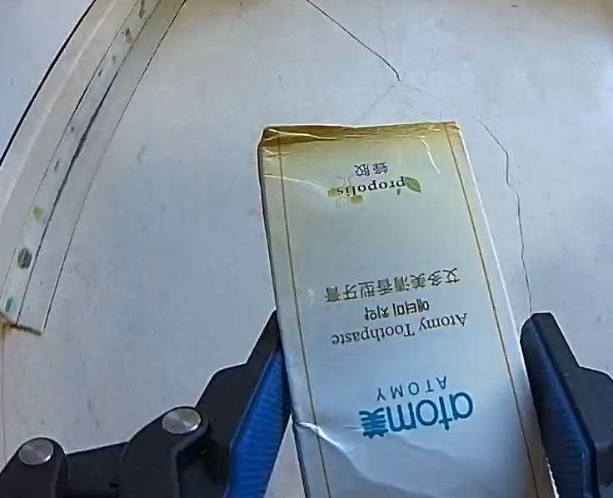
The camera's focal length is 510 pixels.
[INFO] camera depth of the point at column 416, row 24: 29.7cm
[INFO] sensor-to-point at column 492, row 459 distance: 9.3cm
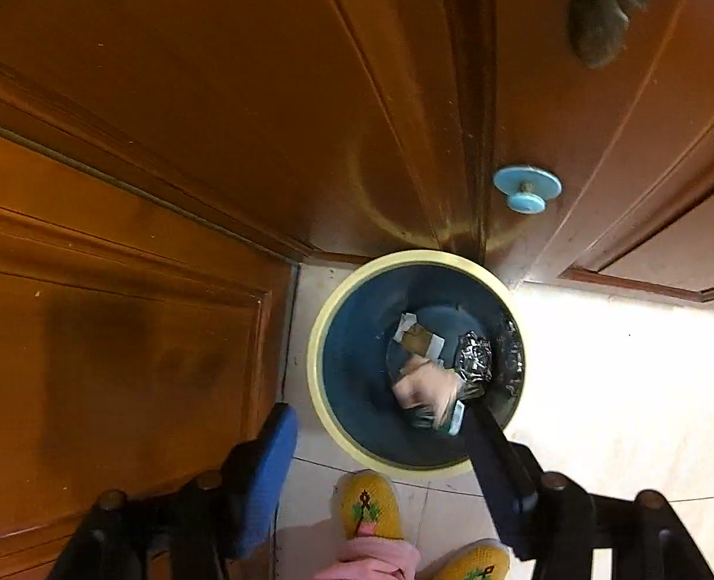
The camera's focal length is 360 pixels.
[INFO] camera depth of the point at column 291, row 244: 49.9cm
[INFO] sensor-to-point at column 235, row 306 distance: 47.1cm
